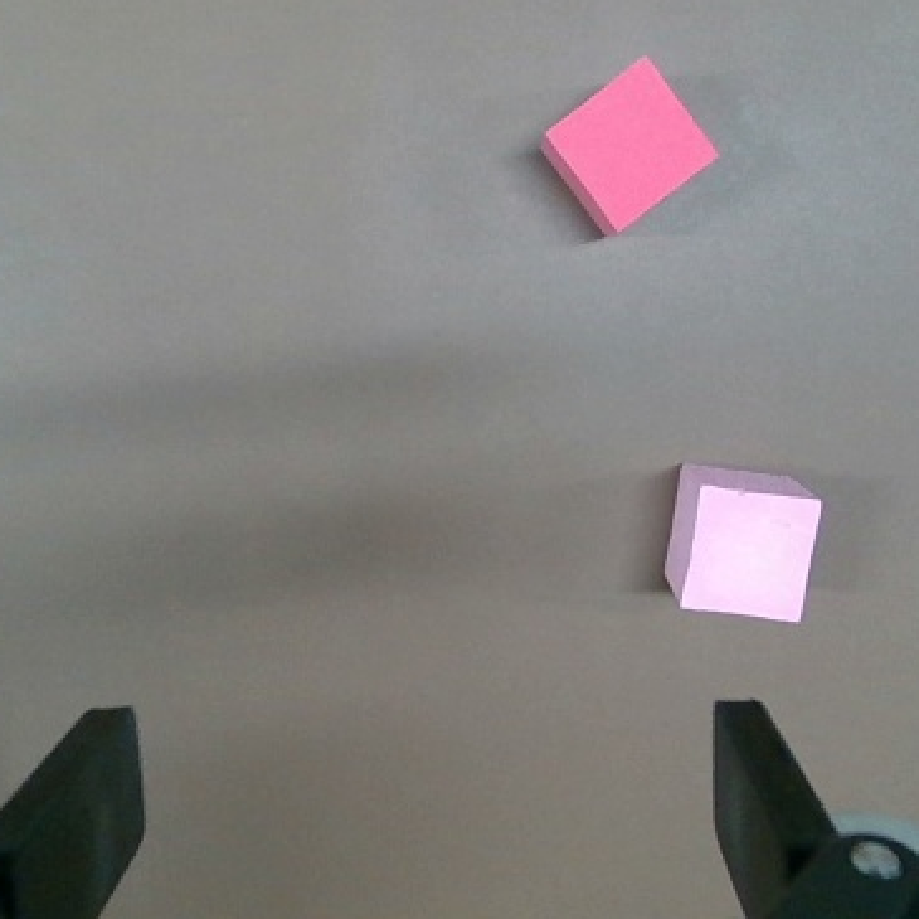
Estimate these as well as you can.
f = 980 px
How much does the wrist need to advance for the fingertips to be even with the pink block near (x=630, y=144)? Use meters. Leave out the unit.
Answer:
0.311
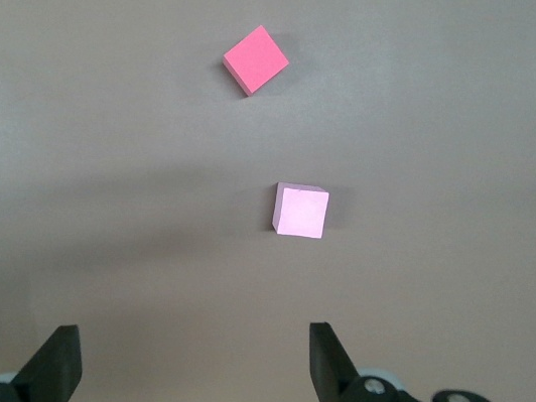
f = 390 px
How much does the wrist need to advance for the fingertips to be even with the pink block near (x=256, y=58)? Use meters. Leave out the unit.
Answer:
0.343
